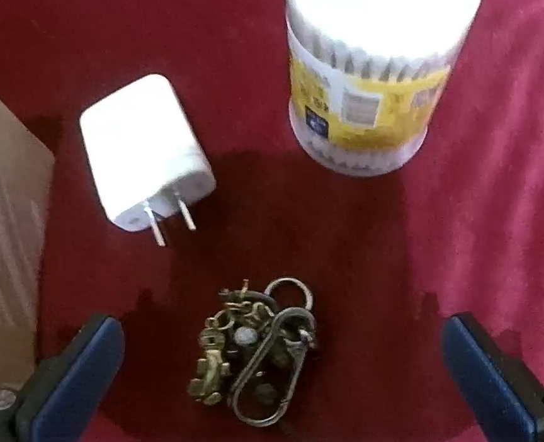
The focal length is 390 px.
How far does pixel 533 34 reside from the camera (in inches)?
6.59

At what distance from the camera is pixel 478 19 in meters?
0.172

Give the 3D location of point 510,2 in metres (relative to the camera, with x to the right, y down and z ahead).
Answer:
(0.145, -0.133, 0.175)

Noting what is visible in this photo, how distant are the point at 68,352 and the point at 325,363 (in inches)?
3.34

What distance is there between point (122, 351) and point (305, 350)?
2.35 inches

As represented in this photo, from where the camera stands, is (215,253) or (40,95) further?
(40,95)

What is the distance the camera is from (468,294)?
0.132 m

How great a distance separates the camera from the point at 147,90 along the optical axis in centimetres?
14.1

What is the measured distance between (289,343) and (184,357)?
40mm

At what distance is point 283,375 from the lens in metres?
0.127

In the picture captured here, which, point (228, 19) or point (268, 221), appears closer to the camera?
point (268, 221)

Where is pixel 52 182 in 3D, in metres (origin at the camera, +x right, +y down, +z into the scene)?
(-0.103, -0.017, 0.160)

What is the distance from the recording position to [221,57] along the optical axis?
0.174m

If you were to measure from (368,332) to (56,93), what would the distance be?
0.191 m

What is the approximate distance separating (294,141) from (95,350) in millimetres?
109

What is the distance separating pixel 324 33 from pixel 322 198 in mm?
72

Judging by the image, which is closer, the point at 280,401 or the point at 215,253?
the point at 280,401

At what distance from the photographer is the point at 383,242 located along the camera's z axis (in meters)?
0.141

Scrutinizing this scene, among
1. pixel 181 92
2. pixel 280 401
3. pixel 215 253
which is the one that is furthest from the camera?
pixel 181 92

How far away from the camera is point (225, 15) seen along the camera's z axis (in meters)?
0.183

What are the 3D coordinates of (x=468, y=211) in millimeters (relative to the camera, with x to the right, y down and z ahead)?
(79, -3, 142)

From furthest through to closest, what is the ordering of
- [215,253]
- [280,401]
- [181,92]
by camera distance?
1. [181,92]
2. [215,253]
3. [280,401]

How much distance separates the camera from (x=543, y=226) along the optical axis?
137 millimetres
